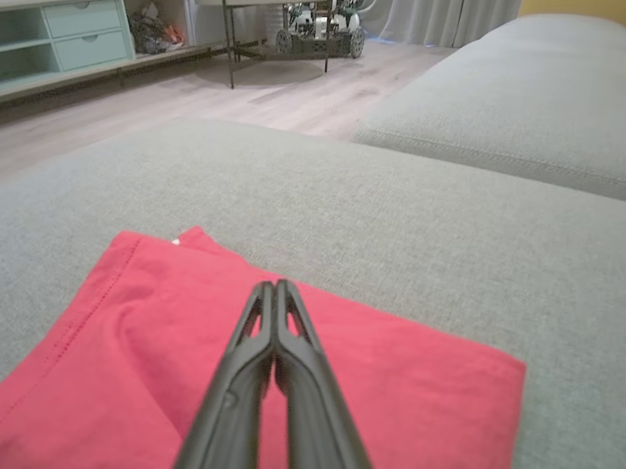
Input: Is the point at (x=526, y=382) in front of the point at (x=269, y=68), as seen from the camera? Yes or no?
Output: yes
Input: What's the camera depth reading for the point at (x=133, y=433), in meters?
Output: Maybe 0.13 m.
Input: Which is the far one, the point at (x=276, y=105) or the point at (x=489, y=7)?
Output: The point at (x=489, y=7) is the farther one.
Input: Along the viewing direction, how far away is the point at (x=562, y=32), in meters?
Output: Estimated at 1.43 m.
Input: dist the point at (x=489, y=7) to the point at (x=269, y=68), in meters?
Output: My estimate is 1.88 m.
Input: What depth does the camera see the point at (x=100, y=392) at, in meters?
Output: Roughly 0.14 m from the viewpoint.
